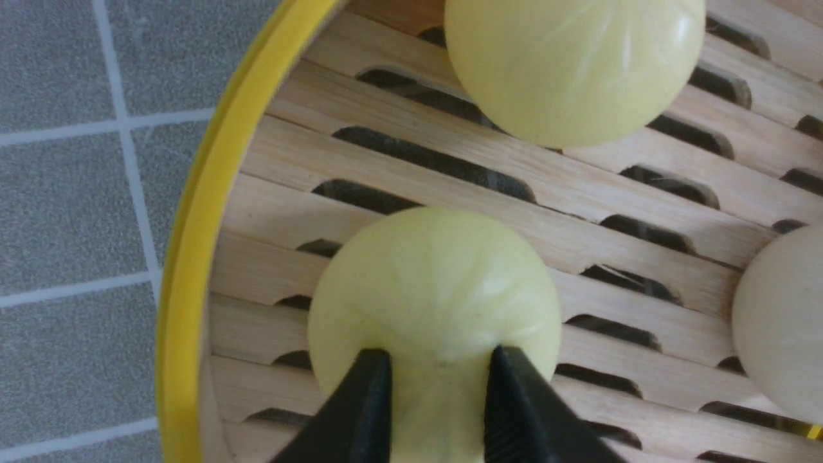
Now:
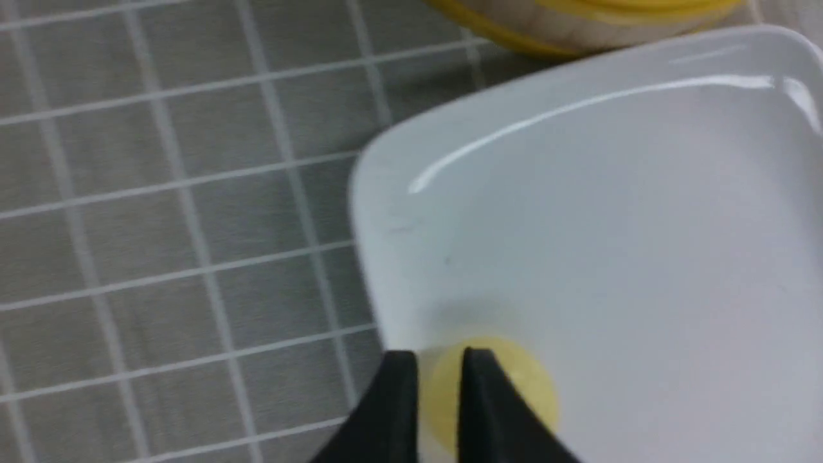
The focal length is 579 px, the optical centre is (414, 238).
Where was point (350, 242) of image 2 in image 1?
out of view
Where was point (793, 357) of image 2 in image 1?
out of view
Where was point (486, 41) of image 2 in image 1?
out of view
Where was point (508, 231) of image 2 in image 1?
out of view
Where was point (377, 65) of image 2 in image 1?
out of view
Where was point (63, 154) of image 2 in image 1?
out of view
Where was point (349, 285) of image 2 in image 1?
out of view
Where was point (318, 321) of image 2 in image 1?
out of view
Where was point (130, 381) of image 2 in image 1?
out of view
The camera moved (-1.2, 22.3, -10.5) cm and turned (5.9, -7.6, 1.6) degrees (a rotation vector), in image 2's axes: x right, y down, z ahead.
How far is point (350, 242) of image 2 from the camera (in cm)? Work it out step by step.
In image 1: out of view, so can't triangulate
Estimated depth ≈ 26.6 cm
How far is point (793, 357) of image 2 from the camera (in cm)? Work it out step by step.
In image 1: out of view, so can't triangulate
Estimated depth ≈ 27.8 cm
